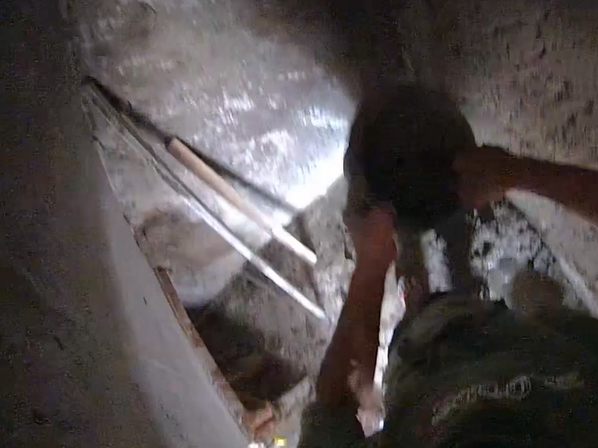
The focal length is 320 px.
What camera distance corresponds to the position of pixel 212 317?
191.0 cm

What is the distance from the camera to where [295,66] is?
0.914 metres

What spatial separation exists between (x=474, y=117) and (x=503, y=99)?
276 mm

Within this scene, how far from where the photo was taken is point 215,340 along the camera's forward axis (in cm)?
189.7

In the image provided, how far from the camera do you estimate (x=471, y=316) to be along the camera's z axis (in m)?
0.461

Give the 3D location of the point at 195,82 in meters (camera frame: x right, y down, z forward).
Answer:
(-0.291, -0.375, 0.773)

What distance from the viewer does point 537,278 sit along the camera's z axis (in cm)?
113.6

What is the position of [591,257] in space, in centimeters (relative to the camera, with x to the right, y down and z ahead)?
(99.9, 9.5, 76.3)

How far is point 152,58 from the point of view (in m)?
0.636

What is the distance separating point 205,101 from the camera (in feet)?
2.766

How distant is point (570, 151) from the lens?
542 millimetres

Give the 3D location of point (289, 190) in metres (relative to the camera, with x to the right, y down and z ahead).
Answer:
(-0.044, -0.155, 1.481)

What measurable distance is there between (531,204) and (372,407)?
42.83 inches

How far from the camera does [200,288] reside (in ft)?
5.407
